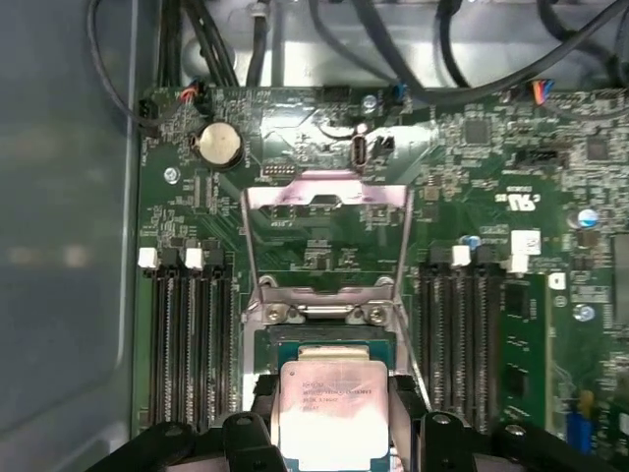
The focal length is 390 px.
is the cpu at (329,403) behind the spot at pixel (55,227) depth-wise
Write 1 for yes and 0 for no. 1
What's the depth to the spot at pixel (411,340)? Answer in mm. Its depth is about 179 millimeters.
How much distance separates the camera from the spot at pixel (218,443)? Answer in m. Depth: 0.104 meters.
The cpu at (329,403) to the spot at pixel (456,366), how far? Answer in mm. I get 64 millimeters.
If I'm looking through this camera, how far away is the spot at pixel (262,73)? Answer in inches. The camera is 8.1 inches from the spot at pixel (262,73).
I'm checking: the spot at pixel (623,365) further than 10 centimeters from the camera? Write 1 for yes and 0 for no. 1
